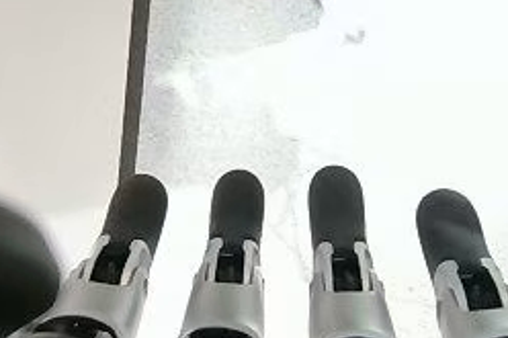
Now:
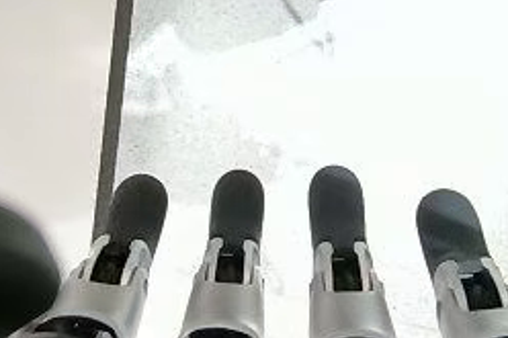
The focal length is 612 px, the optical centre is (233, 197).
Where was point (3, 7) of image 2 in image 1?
[23, 1]
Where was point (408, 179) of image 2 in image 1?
[423, 161]
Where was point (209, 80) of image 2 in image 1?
[226, 68]
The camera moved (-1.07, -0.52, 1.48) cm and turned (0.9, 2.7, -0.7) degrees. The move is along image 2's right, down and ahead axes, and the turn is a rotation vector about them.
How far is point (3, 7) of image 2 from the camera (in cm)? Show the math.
Match in image 1: (23, 1)
Lens distortion: small
Corrected for the turn = (23, 1) rotated by (-0.9, -2.7, 0.7) degrees = (-6, 5)
Disparity in x = -6 − 3 = -9 px, too small to triangulate
Estimated depth ≈ 33.3 cm
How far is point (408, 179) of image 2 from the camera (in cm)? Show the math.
Match in image 1: (423, 161)
Lens distortion: small
Corrected for the turn = (423, 161) rotated by (-0.9, -2.7, 0.7) degrees = (392, 173)
Disparity in x = 392 − 408 = -16 px
Pixels from centre = 392 − 233 = 159 px
Depth = (focal length × move right − pixels from centre × move ahead) / disparity = (612 × (-1.07) − 159 × 1.48) / (-16) = (-654.84 − 235.32) / (-16) = -890.16 / (-16) = 55.6 cm
